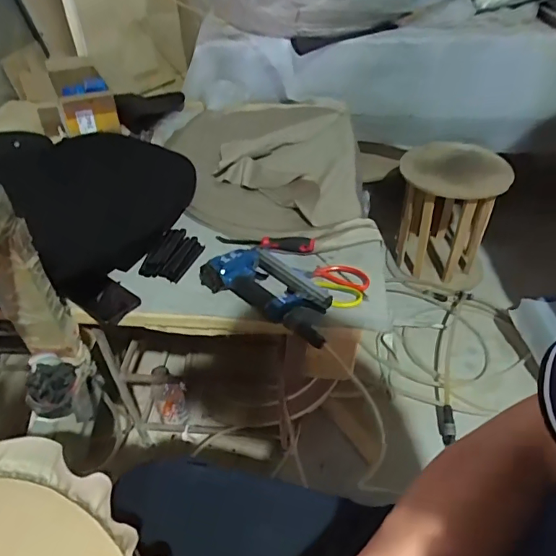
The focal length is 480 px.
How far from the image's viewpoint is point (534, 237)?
154.7cm

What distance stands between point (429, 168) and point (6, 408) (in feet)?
4.352

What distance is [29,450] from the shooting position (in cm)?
54.7

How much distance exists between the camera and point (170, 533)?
1.683ft

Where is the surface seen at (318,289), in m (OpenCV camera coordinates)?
(0.068, 0.020, 0.811)

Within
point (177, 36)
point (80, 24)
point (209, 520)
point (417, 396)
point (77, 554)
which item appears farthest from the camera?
point (177, 36)

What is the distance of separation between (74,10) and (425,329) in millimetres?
1616

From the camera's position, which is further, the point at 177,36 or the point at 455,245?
the point at 177,36

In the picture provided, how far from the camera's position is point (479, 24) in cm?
122.1

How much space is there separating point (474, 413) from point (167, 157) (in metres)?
0.997

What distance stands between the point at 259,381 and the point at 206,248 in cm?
30.6

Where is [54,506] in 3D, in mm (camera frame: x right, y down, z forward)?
(-238, 243, 506)

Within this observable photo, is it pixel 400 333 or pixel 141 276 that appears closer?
pixel 141 276

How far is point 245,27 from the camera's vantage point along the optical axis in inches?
59.87

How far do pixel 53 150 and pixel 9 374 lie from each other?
25.21 inches

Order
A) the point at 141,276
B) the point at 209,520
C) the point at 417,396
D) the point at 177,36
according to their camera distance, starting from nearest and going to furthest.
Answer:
1. the point at 209,520
2. the point at 141,276
3. the point at 417,396
4. the point at 177,36

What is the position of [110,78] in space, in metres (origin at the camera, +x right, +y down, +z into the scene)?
(-0.670, -0.800, 1.906)

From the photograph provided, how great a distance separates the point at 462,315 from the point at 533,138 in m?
0.529

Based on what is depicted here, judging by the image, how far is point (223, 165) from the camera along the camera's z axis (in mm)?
1118

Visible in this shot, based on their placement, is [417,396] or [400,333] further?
[400,333]

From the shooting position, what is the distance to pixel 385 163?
1.629 meters

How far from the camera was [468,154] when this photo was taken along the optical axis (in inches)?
53.08

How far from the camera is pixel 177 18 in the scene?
196.7 cm
